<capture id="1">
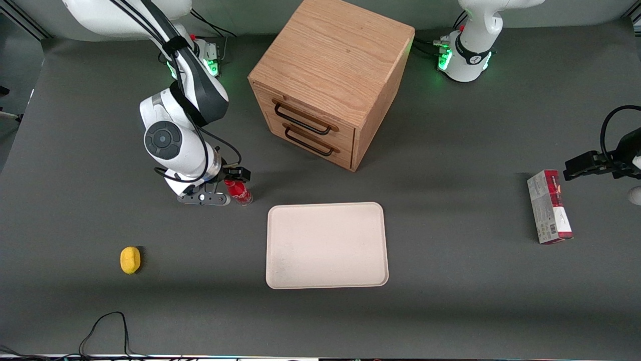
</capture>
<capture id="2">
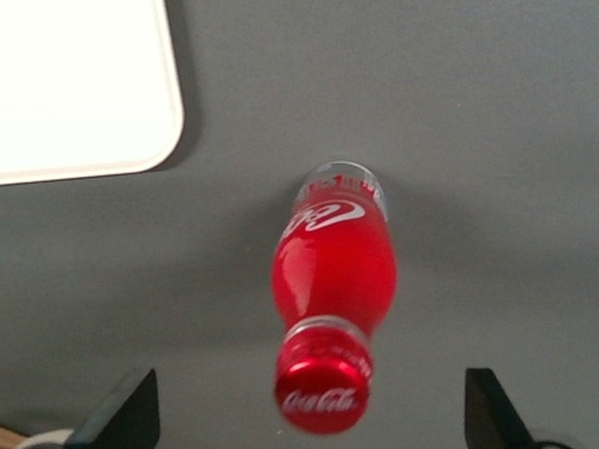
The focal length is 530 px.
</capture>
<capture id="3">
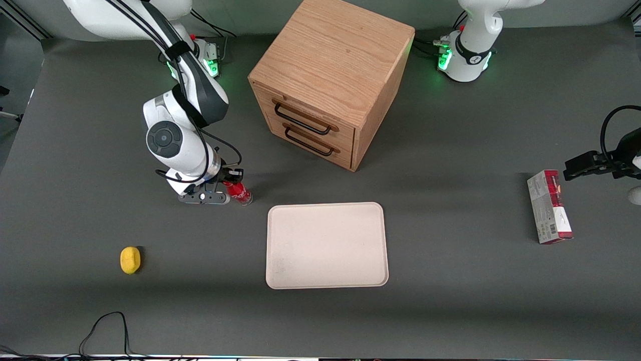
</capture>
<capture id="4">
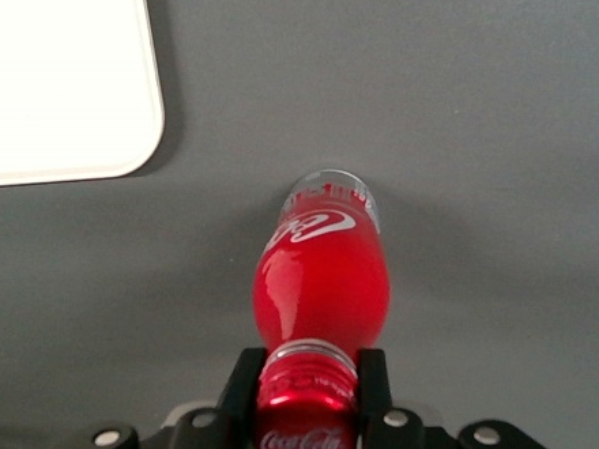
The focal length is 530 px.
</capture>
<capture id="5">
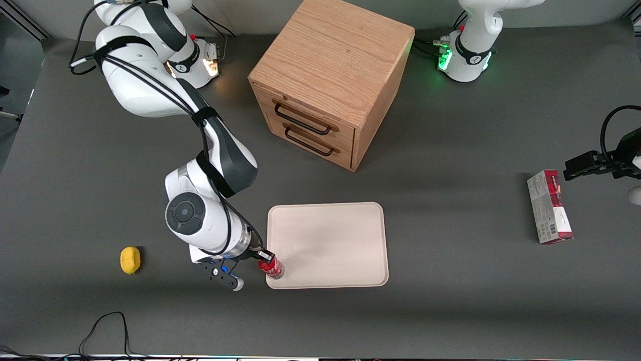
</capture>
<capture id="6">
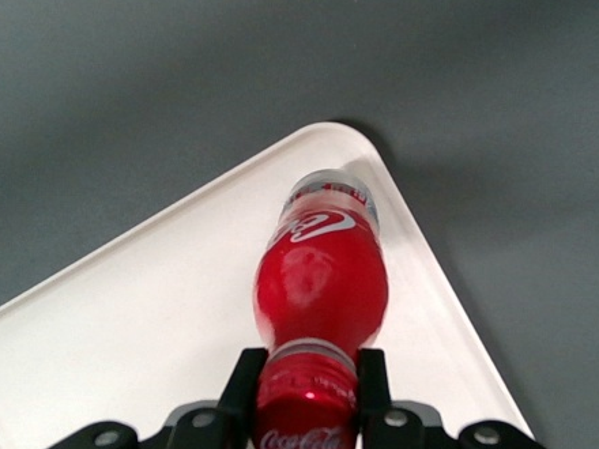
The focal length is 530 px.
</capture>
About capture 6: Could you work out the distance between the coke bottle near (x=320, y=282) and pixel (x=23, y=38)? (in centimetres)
About 28.3 cm
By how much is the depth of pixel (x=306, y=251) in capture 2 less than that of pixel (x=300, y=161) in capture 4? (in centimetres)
9.1 cm
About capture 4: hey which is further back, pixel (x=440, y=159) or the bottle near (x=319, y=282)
Pixel (x=440, y=159)
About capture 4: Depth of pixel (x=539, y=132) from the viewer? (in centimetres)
About 27.2 cm
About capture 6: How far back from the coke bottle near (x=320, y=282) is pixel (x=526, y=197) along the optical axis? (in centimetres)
About 12.1 cm
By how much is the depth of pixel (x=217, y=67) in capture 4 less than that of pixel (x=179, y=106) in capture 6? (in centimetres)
5.1 cm
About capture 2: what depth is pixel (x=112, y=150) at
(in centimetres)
About 31.1 cm
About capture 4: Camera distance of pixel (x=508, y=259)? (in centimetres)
About 29.5 cm
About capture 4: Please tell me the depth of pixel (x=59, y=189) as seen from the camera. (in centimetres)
About 30.7 cm
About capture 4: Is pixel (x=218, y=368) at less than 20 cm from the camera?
No
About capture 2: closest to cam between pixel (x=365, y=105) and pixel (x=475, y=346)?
Pixel (x=365, y=105)
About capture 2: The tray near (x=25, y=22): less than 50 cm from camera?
Yes
